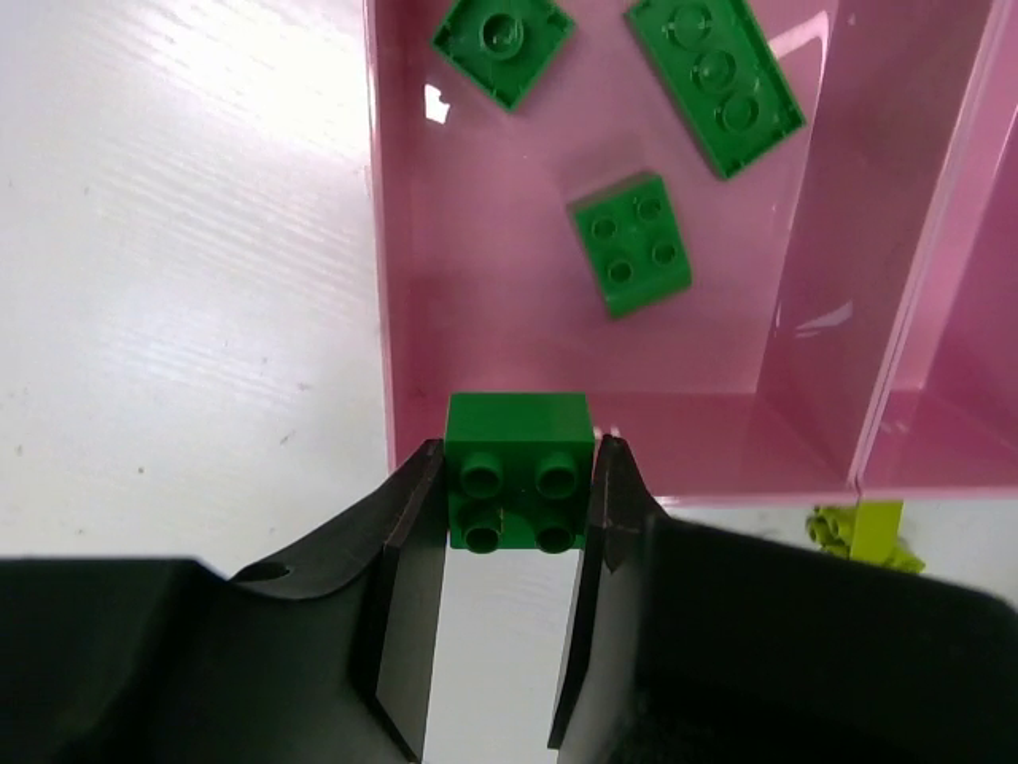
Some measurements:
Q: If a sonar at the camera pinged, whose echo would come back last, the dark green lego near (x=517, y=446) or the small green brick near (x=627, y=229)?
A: the small green brick
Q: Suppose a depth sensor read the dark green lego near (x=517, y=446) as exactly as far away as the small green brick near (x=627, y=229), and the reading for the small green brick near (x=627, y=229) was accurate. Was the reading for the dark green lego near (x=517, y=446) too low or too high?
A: too high
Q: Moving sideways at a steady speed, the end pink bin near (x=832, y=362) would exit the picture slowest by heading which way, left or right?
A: left
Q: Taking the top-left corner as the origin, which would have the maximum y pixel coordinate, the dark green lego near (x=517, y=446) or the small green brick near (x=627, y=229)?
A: the dark green lego
